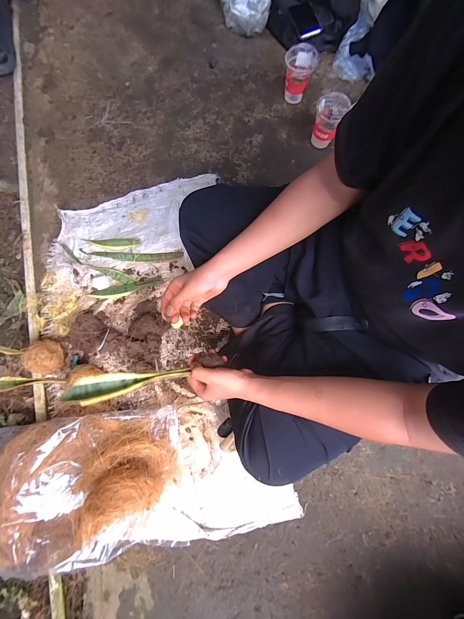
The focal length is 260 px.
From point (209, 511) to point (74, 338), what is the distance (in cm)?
53.4

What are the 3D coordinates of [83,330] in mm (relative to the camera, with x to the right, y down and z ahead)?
(-380, 53, 660)

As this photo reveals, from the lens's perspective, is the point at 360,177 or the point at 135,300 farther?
the point at 135,300

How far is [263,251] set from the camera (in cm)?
46.1

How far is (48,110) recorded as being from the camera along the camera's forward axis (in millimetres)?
814

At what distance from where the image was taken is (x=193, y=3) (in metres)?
0.921

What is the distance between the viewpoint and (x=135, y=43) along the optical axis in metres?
0.883

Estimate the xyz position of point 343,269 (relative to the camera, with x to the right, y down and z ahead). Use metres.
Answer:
(0.186, -0.067, 0.429)

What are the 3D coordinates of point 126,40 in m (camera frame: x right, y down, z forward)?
(-0.362, -0.917, 0.882)

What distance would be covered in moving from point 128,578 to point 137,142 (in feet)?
3.764

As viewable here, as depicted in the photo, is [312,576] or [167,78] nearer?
[312,576]

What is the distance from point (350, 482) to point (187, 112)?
3.751 ft

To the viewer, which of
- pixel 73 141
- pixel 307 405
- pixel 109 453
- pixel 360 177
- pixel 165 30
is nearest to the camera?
pixel 360 177

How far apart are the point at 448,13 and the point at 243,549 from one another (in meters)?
1.399

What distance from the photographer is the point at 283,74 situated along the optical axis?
85.3cm

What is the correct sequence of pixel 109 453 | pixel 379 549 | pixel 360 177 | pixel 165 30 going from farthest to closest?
pixel 165 30
pixel 379 549
pixel 109 453
pixel 360 177

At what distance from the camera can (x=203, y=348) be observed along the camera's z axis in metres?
0.677

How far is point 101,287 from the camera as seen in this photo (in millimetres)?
708

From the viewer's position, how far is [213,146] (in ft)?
2.627

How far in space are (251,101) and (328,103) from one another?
26.2 cm

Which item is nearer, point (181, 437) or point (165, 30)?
point (181, 437)

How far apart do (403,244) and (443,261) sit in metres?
0.047

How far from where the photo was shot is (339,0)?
0.805 metres
